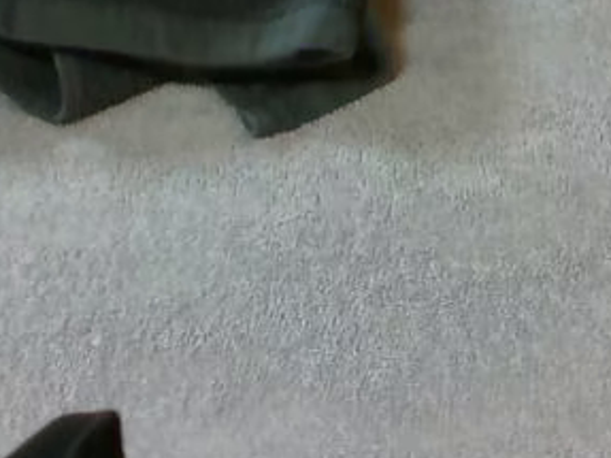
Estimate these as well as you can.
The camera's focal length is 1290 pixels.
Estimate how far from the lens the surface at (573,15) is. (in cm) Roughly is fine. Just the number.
51
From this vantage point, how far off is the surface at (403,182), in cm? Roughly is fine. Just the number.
46
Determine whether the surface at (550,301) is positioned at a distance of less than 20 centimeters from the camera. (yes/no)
no
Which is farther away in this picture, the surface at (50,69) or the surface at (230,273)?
surface at (50,69)
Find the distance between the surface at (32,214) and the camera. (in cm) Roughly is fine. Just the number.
50
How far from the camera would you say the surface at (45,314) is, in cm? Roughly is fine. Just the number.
46
